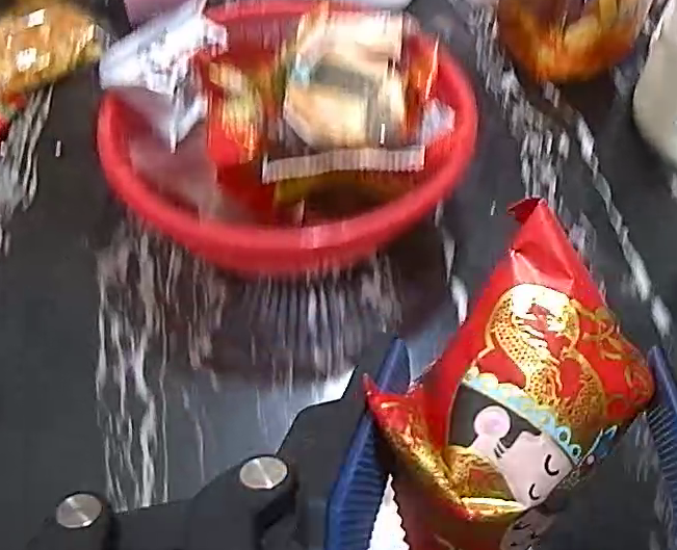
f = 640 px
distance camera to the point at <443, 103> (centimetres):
30.8
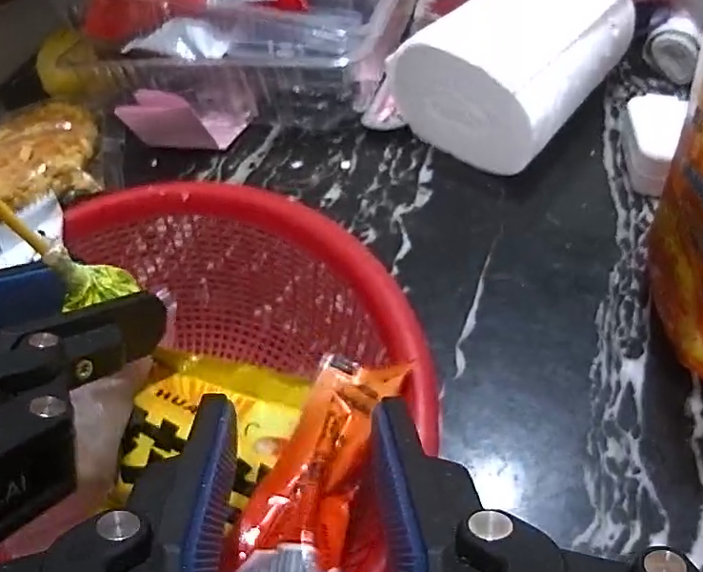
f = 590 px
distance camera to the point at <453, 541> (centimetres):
7.9
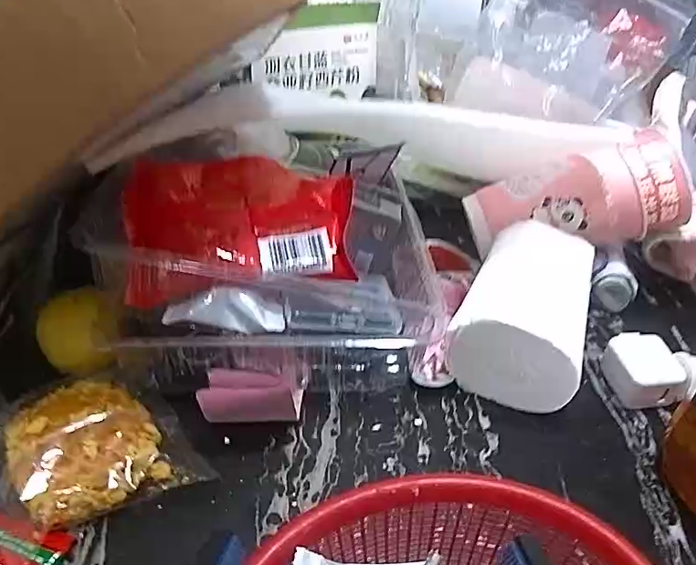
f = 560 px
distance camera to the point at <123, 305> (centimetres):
29.5
